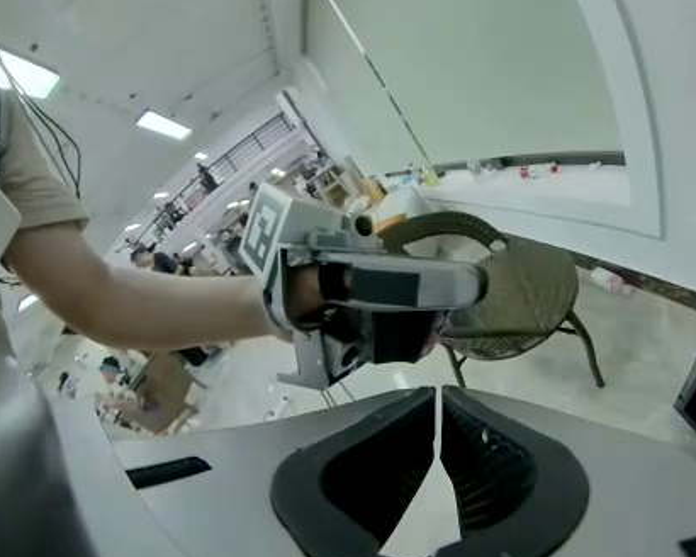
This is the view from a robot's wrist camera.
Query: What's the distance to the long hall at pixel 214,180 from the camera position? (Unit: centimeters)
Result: about 432.7cm
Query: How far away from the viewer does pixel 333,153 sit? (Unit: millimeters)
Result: about 4217mm
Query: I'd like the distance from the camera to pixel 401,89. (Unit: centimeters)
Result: about 149.4cm
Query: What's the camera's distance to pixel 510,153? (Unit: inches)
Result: about 39.7in
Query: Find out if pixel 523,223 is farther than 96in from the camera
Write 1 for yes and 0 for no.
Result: 0
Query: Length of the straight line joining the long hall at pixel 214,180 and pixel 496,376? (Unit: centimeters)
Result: about 495.4cm
